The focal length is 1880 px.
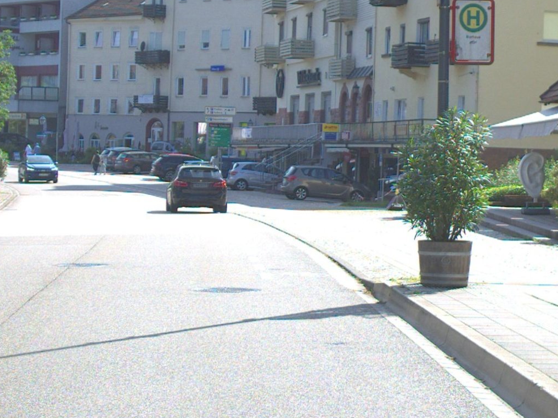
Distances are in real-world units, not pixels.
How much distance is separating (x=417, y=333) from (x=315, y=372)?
3.38m

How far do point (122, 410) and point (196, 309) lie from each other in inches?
295

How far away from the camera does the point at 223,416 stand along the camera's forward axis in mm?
11385

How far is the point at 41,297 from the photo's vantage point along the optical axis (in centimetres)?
2101

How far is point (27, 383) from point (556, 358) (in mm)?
3696

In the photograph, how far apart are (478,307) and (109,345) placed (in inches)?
156

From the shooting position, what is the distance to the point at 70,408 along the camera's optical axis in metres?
11.8

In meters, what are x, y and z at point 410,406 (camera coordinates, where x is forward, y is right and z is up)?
(11.75, 0.82, -1.23)

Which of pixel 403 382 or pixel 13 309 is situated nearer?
pixel 403 382

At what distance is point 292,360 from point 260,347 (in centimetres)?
98

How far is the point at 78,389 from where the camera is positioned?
1268 centimetres

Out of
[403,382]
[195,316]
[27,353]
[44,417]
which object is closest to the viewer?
[44,417]

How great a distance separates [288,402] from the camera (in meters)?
12.1

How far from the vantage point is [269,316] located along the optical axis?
18.5 meters

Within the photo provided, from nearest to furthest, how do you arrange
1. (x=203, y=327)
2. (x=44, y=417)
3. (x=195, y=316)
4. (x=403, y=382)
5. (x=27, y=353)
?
(x=44, y=417)
(x=403, y=382)
(x=27, y=353)
(x=203, y=327)
(x=195, y=316)

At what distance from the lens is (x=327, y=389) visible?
1272 centimetres

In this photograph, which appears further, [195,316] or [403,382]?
[195,316]

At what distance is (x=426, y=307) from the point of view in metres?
18.6

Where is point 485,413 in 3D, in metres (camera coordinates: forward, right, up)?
(11.45, 1.25, -1.24)

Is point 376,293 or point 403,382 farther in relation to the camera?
point 376,293

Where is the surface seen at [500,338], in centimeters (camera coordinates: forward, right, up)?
(1466, 172, -101)

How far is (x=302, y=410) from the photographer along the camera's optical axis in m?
11.6

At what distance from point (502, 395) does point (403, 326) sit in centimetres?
509
